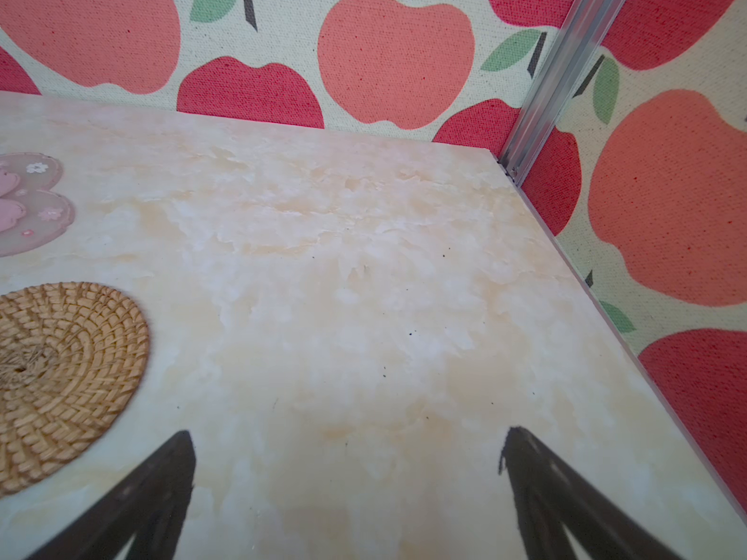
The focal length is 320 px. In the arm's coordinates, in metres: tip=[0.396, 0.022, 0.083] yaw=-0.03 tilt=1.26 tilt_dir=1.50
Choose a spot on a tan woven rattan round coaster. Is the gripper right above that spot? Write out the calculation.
Tan woven rattan round coaster: at (11, 389)
Where the gripper would land: (322, 503)
Error right in the image ≈ -0.154 m
Error up in the image ≈ 0.040 m
Image right, in the arm's axes = (cos(yaw), sin(yaw)) = (cos(-0.03), sin(-0.03)) = (1.000, -0.030)
Image up, in the arm's axes = (-sin(yaw), cos(yaw)) = (0.030, 1.000)
Move = error right × image right + error up × image up = -0.154 × (1.000, -0.030) + 0.040 × (0.030, 1.000) = (-0.153, 0.045) m
Target = tip + move = (0.396, 0.022) + (-0.153, 0.045) = (0.243, 0.067) m
Length of the move = √((-0.153)² + 0.045²) = 0.159 m
Lined up (within 0.02 m)? 0.159 ≥ 0.02, so no
